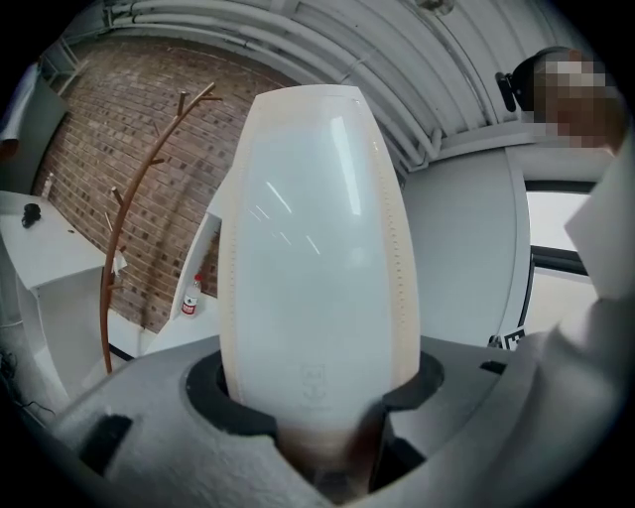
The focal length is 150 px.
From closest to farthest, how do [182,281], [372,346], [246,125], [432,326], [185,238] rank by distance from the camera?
[372,346], [246,125], [182,281], [185,238], [432,326]

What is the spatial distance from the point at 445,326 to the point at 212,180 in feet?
5.724

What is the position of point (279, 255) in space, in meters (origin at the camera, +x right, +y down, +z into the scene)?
(-0.017, 0.001, 0.066)

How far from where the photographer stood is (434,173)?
1.234 metres

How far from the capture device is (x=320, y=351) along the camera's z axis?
58 millimetres

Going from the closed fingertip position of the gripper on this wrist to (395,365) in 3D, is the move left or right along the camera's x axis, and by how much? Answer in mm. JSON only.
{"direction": "right", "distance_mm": 28}

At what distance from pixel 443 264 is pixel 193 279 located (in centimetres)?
155.1

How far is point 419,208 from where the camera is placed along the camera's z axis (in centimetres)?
125.4

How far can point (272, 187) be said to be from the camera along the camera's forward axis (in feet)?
0.234

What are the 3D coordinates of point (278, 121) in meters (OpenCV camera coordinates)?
(-0.026, -0.087, 0.078)

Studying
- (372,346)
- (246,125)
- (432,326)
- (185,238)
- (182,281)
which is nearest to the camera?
(372,346)

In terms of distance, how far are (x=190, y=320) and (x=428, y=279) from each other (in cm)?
151.1

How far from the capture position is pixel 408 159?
1.220m

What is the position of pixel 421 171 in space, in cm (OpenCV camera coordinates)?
(117.6, -93.4, 138.2)

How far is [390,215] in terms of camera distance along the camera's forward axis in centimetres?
6.7

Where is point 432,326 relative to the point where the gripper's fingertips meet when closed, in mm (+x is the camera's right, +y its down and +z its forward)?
(770, 453, 703)

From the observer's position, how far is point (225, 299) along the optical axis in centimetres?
6.4

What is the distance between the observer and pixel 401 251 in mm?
65

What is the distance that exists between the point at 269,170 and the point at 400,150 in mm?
1684

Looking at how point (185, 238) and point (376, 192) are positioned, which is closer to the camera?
point (376, 192)

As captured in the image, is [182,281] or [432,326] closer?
[182,281]

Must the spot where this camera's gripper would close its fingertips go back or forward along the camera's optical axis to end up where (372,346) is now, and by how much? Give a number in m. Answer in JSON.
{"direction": "back", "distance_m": 0.052}

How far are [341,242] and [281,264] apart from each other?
1.14 inches

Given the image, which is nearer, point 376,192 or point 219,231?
point 376,192

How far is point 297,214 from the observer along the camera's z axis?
2.71 inches

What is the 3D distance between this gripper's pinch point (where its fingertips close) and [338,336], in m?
0.053

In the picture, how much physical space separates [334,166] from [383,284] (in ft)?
0.209
